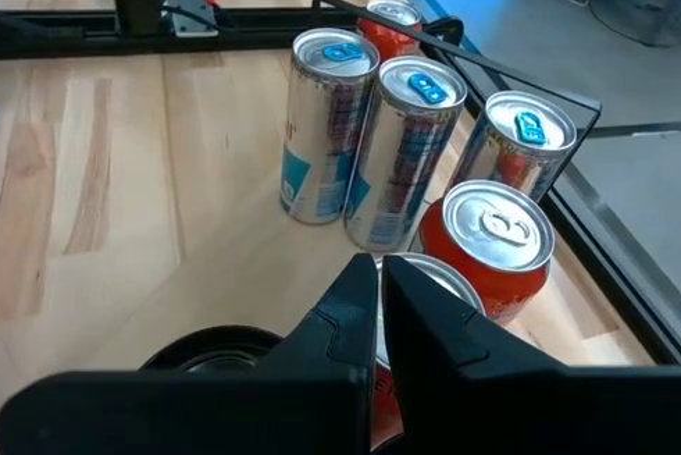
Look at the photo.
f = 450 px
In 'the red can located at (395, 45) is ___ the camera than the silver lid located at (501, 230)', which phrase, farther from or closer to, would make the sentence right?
farther from
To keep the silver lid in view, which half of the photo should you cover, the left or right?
left
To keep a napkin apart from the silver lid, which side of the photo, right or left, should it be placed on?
left
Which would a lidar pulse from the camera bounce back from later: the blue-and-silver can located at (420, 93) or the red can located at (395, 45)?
the red can
